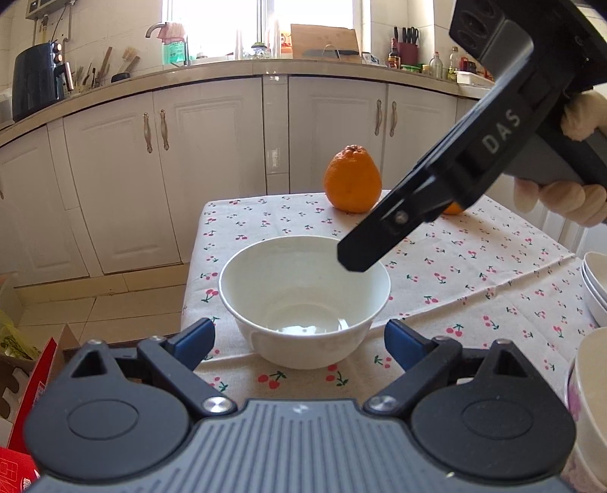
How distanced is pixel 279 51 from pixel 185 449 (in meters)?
1.50

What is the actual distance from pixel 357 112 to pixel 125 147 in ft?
2.81

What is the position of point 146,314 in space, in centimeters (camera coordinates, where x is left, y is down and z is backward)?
(62.5, 23.9, -100.8)

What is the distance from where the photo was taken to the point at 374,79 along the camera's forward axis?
0.88m

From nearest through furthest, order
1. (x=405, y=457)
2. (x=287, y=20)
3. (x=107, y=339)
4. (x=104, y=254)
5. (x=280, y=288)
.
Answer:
(x=405, y=457) → (x=280, y=288) → (x=107, y=339) → (x=104, y=254) → (x=287, y=20)

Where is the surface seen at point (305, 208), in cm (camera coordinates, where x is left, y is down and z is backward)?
(-0.8, -6.9, -41.0)

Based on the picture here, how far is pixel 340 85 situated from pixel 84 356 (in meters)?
1.06

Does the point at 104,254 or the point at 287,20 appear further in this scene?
the point at 287,20

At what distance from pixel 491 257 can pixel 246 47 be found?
136.2cm

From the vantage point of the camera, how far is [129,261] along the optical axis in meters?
1.03

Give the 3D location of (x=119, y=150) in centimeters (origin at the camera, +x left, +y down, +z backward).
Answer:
(64.1, -37.0, -80.0)

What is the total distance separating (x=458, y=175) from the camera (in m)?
0.08

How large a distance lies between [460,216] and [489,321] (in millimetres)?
252

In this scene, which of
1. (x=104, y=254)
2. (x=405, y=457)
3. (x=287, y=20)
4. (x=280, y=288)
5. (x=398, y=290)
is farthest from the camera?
(x=287, y=20)

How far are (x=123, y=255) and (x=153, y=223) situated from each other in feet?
0.70

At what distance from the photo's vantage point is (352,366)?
0.594 feet

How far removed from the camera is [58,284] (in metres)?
0.97

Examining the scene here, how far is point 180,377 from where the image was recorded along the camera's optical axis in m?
0.07

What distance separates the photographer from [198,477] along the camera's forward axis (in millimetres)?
34

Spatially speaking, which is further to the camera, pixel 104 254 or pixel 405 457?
pixel 104 254

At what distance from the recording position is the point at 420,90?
0.93 meters

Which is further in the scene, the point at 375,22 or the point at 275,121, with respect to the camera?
the point at 375,22

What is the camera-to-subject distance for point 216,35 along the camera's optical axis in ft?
3.52
